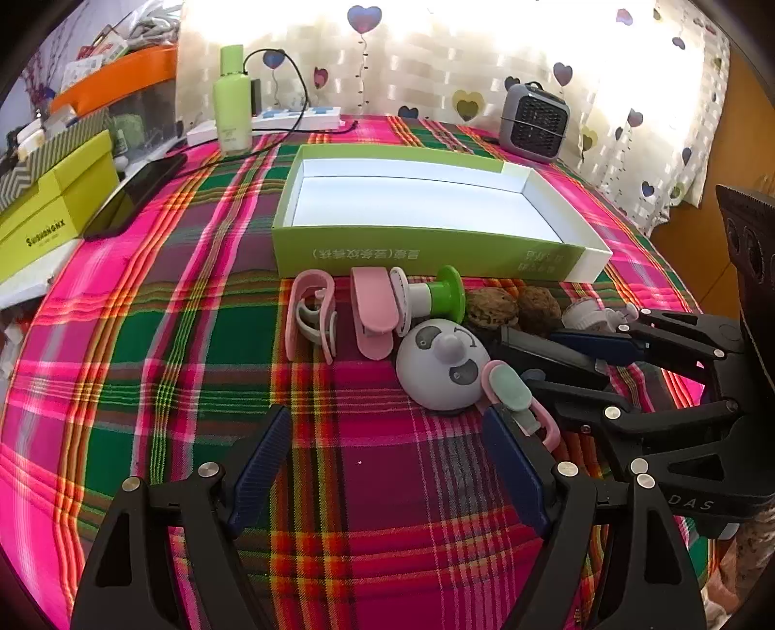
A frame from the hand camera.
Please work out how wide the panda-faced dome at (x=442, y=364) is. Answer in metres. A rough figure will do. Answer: 0.04 metres.
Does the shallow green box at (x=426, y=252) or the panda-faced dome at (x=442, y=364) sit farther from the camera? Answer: The shallow green box.
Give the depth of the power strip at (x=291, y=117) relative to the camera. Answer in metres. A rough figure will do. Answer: 0.34 metres.
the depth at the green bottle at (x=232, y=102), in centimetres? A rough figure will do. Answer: 24 centimetres.
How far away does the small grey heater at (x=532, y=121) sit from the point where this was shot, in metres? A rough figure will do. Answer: 0.35 metres.
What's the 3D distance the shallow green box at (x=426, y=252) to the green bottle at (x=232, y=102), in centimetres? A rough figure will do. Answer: 31 centimetres.
